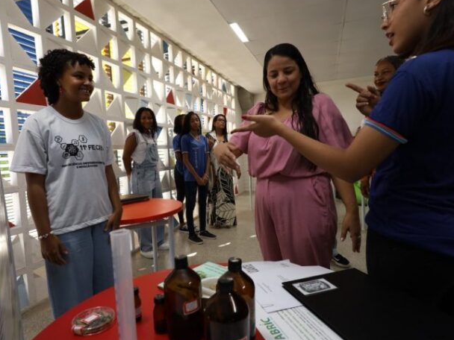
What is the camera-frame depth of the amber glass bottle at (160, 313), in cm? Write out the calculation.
Edge pixels: (158, 293), (160, 334)
Real span across the line of sight ≈ 9.3 cm
Span in the image = √((160 - 158)² + (334 - 293)²) = 41 px
Focal length ≈ 290 px
Distance = focal length × real span / span in the image = 290 × 9.3 / 41 = 65.8 cm
